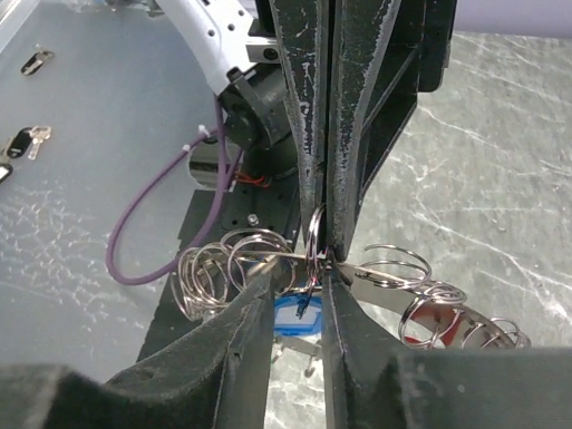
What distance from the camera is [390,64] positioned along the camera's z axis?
6.40 inches

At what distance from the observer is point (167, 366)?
79 mm

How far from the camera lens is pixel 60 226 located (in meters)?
0.561

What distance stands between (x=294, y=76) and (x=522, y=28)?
65.0cm

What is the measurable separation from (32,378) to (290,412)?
1.391 feet

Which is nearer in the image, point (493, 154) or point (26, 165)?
point (493, 154)

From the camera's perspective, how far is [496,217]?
0.499 metres

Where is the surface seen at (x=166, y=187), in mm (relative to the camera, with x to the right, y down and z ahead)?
(-137, -30, 570)

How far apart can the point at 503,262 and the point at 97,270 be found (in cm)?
42.1

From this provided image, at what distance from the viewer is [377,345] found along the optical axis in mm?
87

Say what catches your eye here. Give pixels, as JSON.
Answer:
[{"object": "red tag", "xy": [435, 324]}]

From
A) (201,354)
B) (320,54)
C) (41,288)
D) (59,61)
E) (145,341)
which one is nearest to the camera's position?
(201,354)

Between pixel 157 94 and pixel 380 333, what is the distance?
0.618 metres

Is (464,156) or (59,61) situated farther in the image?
(59,61)

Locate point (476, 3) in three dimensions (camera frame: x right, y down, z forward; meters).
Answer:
(0.259, -0.286, 0.644)

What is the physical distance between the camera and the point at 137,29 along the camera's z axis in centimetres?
73.4

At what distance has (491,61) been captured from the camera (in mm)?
619

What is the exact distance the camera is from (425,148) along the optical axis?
0.559 m
